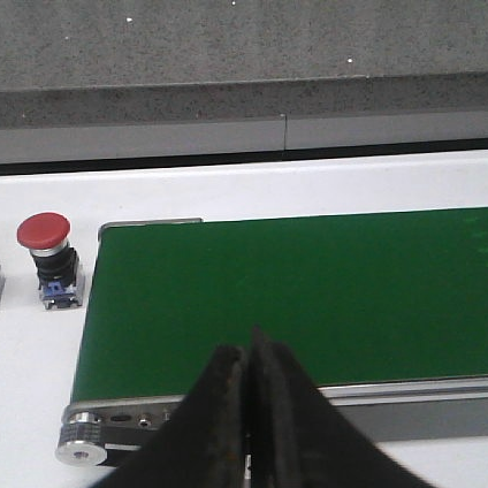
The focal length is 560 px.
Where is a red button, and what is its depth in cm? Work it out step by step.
Position in the image: (42, 230)
Edge pixels: (17, 231), (69, 231)
Apparent span = 69 − 17 = 52 px
Physical span ≈ 3.8 cm
Depth = focal length × physical span ÷ apparent span = 560 × 3.8 ÷ 52 = 40.9 cm
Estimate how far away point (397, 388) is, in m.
0.333
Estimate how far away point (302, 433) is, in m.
0.081
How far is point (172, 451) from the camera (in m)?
0.076
